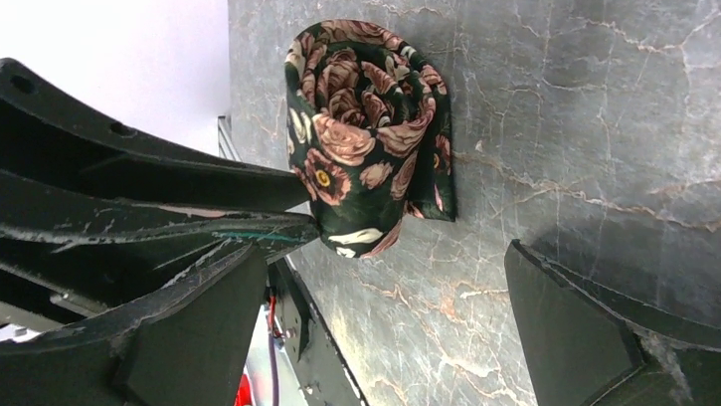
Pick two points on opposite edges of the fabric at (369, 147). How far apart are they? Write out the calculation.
True size ≈ 9.6 cm
Edges: (362, 22), (376, 253)
Apparent size = √((376 − 362)² + (253 − 22)²) = 231 px
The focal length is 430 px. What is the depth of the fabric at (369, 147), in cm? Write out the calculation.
Depth = focal length × true size / apparent size = 430 × 9.6 / 231 = 17.9 cm
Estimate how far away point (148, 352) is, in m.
0.078
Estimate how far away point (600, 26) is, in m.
0.117
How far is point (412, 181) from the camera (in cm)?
19.7
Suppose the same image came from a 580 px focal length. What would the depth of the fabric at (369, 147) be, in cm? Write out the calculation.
Depth = focal length × true size / apparent size = 580 × 9.6 / 231 = 24.1 cm
